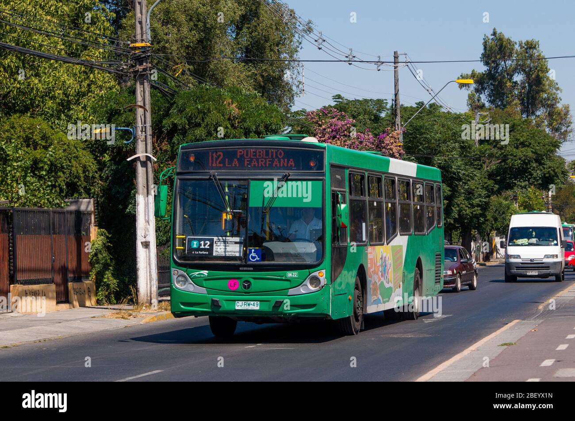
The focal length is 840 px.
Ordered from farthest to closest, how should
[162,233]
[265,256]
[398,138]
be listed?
1. [398,138]
2. [162,233]
3. [265,256]

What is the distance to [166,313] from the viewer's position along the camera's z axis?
20.7m

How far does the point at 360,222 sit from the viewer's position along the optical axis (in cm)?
1550

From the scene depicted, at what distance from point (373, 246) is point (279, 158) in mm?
3118

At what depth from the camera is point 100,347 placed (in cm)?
1485

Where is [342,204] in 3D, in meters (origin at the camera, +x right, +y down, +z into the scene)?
(0.92, -0.10, 14.16)

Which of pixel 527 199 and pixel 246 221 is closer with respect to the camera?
pixel 246 221

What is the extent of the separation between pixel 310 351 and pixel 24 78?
24.9 metres

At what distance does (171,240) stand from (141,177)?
23.8ft

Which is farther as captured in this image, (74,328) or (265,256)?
(74,328)

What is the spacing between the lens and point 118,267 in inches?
1018

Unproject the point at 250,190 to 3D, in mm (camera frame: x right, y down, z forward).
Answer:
(-609, -328, 13875)

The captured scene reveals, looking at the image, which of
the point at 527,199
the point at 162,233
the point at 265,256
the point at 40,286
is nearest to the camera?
the point at 265,256

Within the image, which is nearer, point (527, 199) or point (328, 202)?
point (328, 202)

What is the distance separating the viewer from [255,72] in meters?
46.3

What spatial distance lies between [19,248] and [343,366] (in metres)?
12.7

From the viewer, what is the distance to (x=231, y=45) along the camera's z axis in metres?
43.9

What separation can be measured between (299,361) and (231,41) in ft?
113

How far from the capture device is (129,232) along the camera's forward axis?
2641 centimetres

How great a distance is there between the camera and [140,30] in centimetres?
2128

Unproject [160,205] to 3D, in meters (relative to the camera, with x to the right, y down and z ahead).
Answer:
(-2.15, -0.08, 14.25)

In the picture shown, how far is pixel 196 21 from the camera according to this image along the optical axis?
129ft

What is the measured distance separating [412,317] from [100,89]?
849 inches
